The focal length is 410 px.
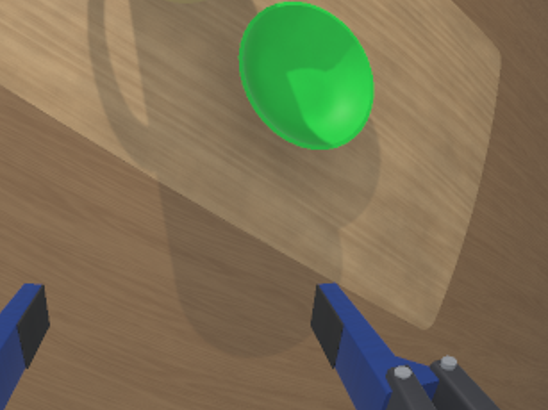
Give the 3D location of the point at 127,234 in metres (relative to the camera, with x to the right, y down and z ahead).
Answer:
(-0.087, 0.019, 0.238)

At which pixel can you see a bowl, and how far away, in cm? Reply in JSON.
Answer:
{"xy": [306, 75], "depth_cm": 29.0}

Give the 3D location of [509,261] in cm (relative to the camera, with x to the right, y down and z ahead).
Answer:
(25.8, 6.6, 40.1)

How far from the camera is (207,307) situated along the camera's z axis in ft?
0.850

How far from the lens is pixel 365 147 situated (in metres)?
0.315

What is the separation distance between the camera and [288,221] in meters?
0.284

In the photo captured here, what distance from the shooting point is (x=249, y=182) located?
272mm

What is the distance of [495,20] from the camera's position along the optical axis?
0.419 m

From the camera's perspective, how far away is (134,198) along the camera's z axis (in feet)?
0.788

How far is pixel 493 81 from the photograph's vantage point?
402 millimetres

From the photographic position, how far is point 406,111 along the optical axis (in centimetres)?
33.7
